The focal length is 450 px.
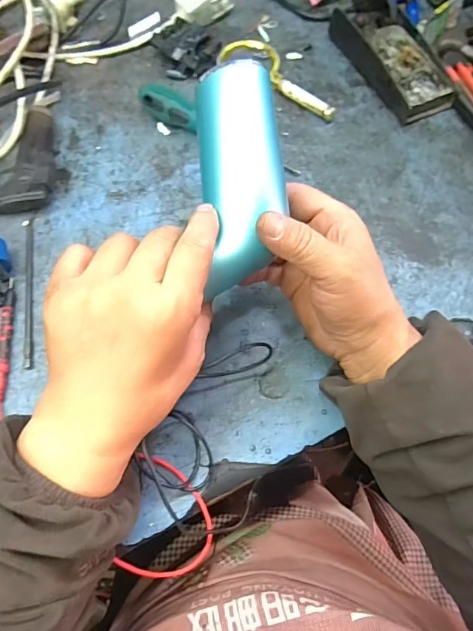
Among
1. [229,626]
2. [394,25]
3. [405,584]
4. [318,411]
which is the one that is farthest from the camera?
[394,25]

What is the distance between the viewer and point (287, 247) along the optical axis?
0.947 ft

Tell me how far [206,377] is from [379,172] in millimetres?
280

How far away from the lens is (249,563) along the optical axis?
0.36 metres

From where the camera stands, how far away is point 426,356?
0.30m

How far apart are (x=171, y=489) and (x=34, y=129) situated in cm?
36.7

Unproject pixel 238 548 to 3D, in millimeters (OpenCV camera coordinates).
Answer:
(2, 198, 381)

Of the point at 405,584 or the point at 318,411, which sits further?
the point at 405,584

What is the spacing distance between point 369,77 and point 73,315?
448 mm

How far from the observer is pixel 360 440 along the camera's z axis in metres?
0.34

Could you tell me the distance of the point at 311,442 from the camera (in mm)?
364

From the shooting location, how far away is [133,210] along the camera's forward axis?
1.458 feet

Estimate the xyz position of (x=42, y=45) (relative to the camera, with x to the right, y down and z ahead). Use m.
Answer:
(-0.216, -0.300, 0.510)

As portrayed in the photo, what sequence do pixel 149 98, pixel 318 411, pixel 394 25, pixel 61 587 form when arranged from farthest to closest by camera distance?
1. pixel 394 25
2. pixel 149 98
3. pixel 318 411
4. pixel 61 587

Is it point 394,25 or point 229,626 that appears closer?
point 229,626

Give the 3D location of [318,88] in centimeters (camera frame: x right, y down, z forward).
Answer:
(9.3, -25.6, 51.9)

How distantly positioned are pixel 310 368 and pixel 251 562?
0.16 meters

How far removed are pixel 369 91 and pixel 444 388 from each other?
0.37 meters

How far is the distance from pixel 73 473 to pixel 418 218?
15.23 inches

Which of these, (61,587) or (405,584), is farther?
(405,584)

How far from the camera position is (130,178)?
46.1 centimetres

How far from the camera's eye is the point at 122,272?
25.8 cm

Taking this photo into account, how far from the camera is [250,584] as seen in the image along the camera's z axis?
1.078ft
